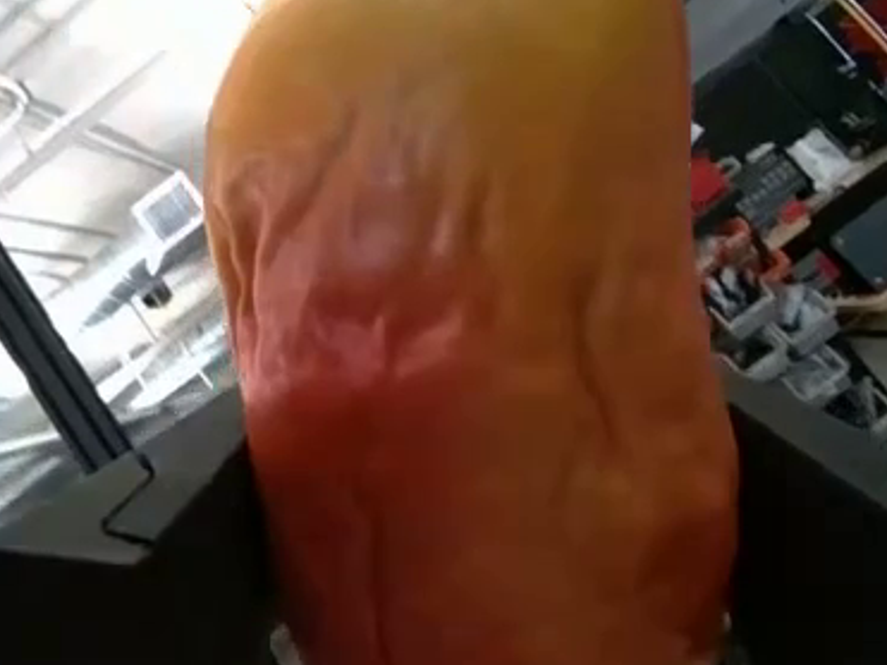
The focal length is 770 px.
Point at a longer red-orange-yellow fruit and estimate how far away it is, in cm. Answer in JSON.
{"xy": [448, 127], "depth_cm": 6.8}
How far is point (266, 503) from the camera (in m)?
0.079
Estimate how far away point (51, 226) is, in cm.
425.5
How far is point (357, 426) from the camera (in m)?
0.072
